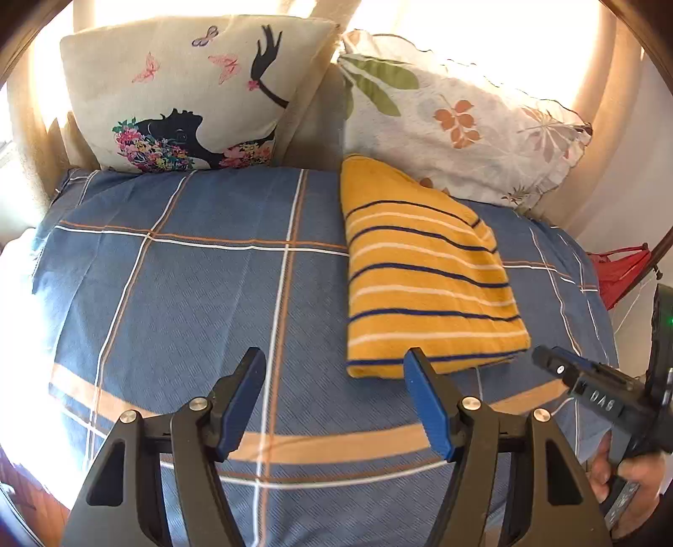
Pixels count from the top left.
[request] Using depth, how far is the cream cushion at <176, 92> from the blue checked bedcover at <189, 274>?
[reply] 213 mm
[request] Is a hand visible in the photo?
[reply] Yes, at the right edge.
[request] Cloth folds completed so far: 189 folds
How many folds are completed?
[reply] So far, 189 folds have been completed.
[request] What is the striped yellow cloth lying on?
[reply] The blue bedspread.
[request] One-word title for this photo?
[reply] Bedding
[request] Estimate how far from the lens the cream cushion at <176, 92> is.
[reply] 191 mm
